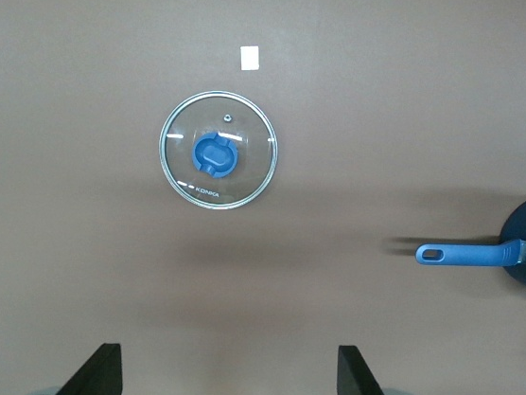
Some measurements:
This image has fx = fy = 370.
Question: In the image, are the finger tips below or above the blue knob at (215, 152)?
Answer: below

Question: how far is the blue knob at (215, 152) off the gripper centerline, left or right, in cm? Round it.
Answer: 4 centimeters left

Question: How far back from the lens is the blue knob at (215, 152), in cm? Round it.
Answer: about 51 centimeters

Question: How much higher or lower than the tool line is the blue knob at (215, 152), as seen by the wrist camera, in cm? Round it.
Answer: 12 centimeters up

